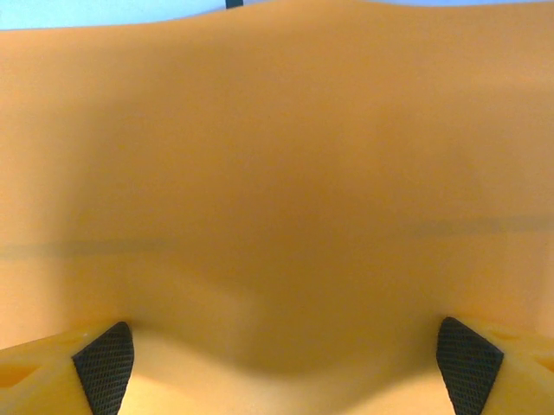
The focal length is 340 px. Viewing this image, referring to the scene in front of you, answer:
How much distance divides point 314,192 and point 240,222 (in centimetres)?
2.0

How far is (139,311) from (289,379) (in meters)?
0.045

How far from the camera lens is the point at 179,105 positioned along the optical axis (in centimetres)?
8.0

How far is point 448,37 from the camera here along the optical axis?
75mm

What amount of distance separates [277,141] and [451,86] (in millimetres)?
42

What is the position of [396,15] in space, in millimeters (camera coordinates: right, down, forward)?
(26, -43, 75)

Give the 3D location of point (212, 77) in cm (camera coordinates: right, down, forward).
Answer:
(-1.5, -3.1, 7.8)

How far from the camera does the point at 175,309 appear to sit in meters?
0.090

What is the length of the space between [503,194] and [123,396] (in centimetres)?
11.0

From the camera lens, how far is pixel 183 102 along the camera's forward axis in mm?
80

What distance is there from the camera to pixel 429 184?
3.24 inches

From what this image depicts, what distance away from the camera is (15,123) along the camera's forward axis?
81 millimetres

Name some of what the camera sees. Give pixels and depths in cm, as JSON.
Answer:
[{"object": "paper", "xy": [277, 174], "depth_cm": 8.3}]

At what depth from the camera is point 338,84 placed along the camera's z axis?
0.078 m

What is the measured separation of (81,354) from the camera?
0.072 meters
